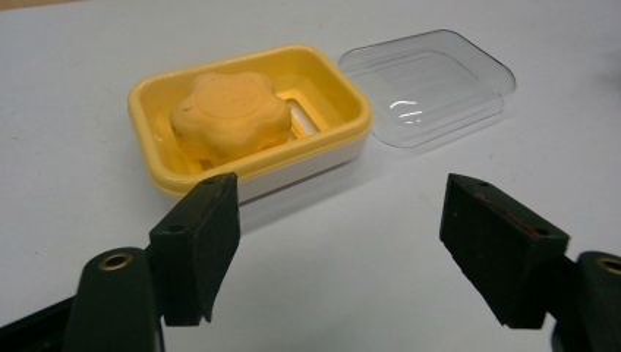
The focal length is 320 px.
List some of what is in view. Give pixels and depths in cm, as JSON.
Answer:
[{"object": "orange flower-shaped soap", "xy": [227, 113], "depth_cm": 16.3}, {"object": "yellow soap dish", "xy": [330, 91], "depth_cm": 21.5}]

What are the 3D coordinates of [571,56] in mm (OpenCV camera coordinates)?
(269, -123, 325)

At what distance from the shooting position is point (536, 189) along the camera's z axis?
8.29 inches

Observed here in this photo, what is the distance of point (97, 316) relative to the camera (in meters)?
0.048

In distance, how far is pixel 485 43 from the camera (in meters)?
0.326

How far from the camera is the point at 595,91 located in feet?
0.946

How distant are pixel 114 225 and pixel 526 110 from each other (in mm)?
310

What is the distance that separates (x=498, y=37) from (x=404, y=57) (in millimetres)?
126

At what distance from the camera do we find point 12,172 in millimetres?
185

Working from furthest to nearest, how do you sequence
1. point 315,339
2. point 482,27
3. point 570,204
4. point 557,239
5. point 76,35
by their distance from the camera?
1. point 482,27
2. point 76,35
3. point 570,204
4. point 315,339
5. point 557,239

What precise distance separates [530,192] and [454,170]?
0.051 meters

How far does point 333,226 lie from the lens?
0.595 feet

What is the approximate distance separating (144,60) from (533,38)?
390 millimetres

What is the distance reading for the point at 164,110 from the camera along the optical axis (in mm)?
200

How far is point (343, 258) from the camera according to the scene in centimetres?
17.0

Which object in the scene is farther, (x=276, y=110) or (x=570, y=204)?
(x=570, y=204)

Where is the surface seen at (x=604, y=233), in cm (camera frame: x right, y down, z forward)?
(18.1, 3.5, 19.4)

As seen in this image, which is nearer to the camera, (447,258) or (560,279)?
(560,279)
